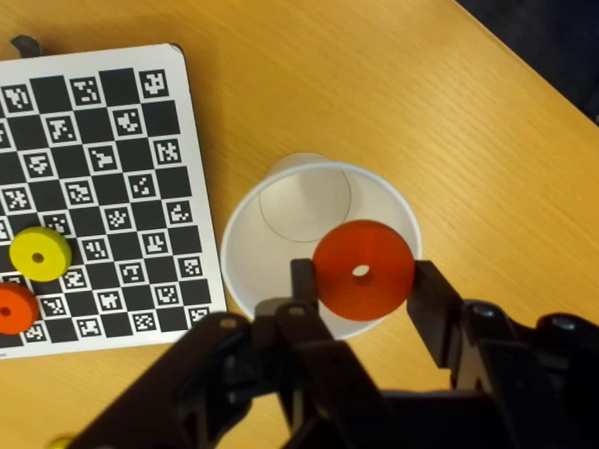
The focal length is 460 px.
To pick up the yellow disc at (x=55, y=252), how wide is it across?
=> About 38mm.
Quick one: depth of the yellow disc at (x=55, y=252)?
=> About 292mm.
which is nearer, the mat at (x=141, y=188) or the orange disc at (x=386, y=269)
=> The orange disc.
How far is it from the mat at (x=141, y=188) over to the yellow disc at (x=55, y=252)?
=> About 70mm.
